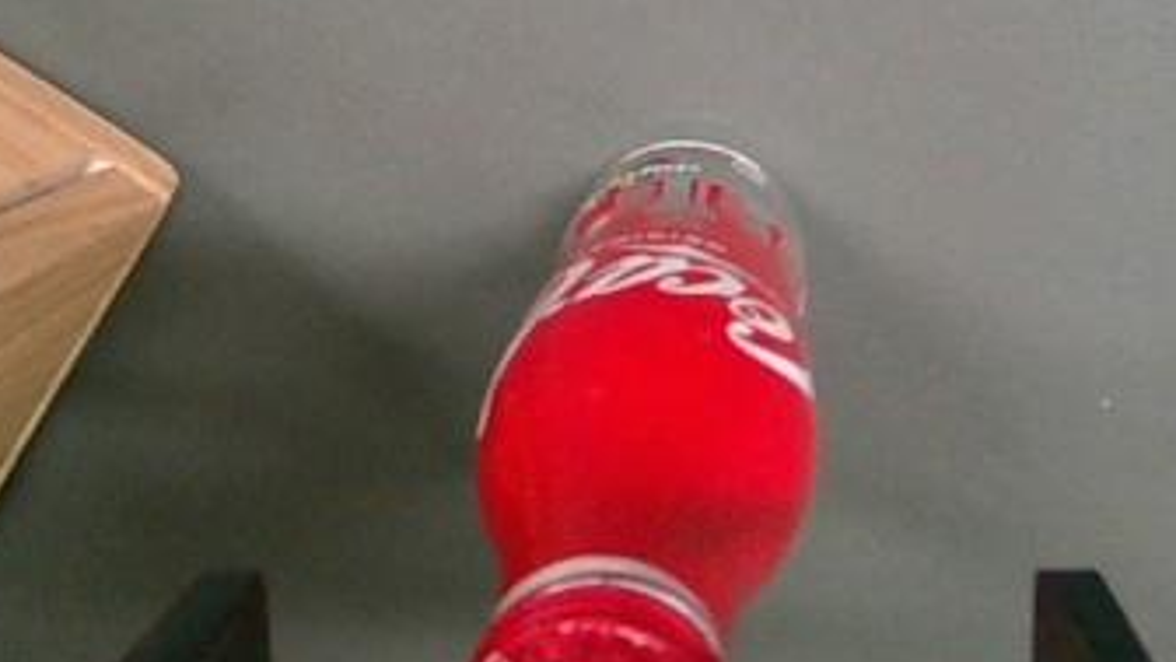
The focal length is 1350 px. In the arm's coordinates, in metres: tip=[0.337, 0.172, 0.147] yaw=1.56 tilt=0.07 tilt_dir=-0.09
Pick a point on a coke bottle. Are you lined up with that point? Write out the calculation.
Coke bottle: pixel (638, 453)
Spot straight below the gripper: (635, 601)
Offset right in the picture ≈ -0.001 m
Offset up in the picture ≈ 0.005 m
Picture right, in the arm's axes = (cos(yaw), sin(yaw)) = (cos(1.56), sin(1.56)) = (0.011, 1.000)
Picture up, in the arm's axes = (-sin(yaw), cos(yaw)) = (-1.000, 0.011)
Move = offset right × picture right + offset up × picture up = -0.001 × (0.011, 1.000) + 0.005 × (-1.000, 0.011) = (-0.005, -0.001) m
Target = tip + move = (0.337, 0.172) + (-0.005, -0.001) = (0.332, 0.171) m
Length of the move = √((-0.005)² + (-0.001)²) = 0.005 m
Lined up (within 0.02 m)? 0.005 < 0.02, so yes
